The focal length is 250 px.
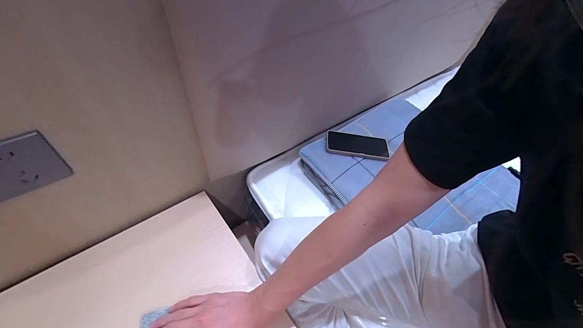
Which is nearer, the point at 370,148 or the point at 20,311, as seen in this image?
the point at 20,311

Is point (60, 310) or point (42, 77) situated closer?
point (42, 77)

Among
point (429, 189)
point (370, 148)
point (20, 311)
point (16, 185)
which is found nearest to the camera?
point (429, 189)

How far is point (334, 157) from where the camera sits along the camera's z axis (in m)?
0.651

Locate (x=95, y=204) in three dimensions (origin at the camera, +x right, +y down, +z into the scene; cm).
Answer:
(-35.5, 7.3, 46.0)

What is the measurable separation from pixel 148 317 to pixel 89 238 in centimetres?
20.0

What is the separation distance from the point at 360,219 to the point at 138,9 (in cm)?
39.4

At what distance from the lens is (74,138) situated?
14.40 inches

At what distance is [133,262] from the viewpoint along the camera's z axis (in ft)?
1.674

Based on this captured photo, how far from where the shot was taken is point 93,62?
0.343 metres

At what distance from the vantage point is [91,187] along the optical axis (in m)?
0.433

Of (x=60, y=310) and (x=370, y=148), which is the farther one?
(x=370, y=148)

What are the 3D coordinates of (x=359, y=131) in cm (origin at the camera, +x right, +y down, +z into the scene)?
(19.3, -9.2, 72.2)

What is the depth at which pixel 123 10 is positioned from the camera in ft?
1.077

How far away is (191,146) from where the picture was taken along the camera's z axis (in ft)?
1.626

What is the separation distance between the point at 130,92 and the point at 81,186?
182 millimetres

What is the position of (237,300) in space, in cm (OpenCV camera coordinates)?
(-8.9, 22.7, 42.1)

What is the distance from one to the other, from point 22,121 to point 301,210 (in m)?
0.487

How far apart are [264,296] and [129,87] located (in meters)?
0.378

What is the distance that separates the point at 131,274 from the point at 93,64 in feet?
1.293

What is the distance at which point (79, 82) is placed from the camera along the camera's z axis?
1.115 feet

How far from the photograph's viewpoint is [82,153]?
15.19 inches

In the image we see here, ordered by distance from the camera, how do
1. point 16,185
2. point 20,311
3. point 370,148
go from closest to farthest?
point 16,185, point 20,311, point 370,148
